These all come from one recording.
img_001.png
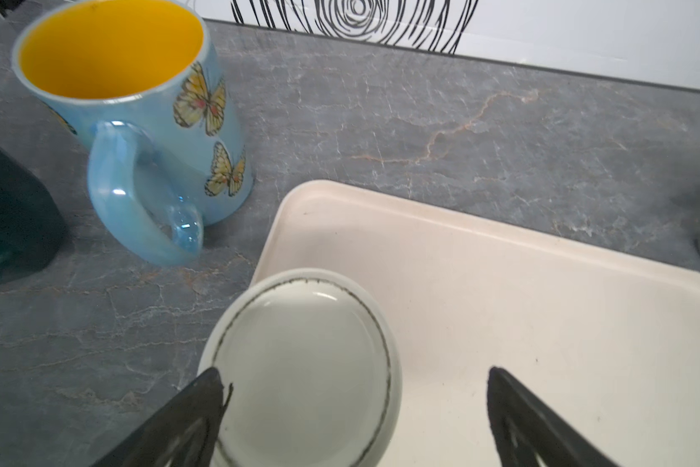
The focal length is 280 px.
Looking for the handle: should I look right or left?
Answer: left
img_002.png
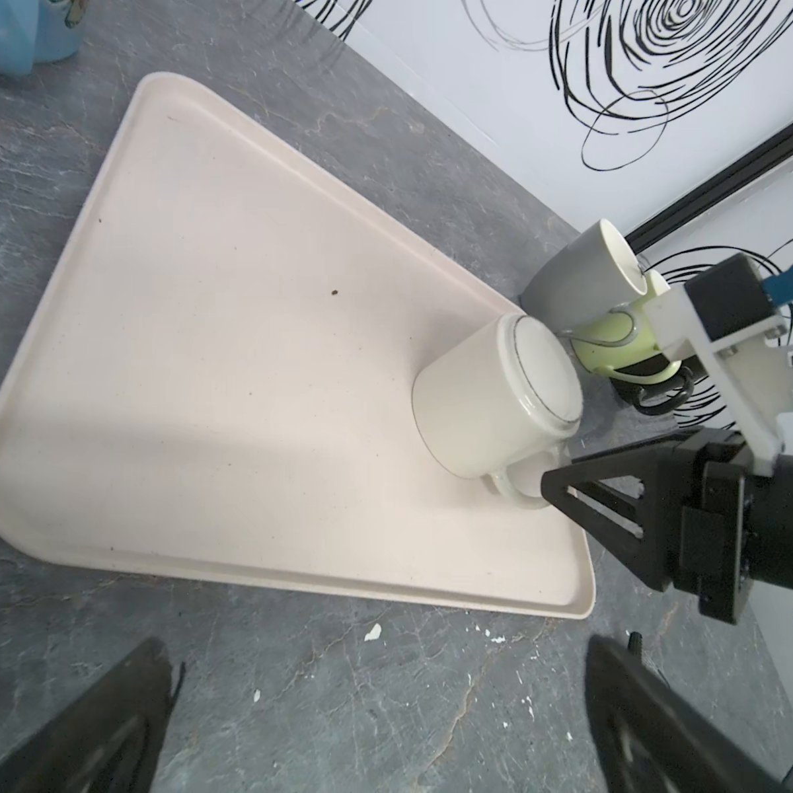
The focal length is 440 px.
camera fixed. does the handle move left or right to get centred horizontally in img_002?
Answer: right
